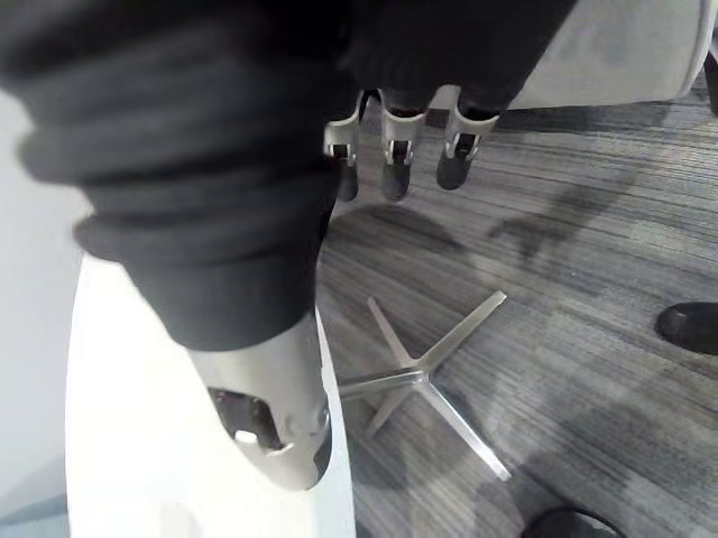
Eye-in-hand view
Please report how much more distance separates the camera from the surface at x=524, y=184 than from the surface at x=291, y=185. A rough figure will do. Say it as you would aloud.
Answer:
Fifty-nine centimetres
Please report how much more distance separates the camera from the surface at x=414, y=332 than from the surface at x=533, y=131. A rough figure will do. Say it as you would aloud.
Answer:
Thirteen centimetres
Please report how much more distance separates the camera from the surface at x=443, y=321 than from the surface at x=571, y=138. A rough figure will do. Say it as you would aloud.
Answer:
Thirteen centimetres
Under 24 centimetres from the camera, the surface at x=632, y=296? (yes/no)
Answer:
No
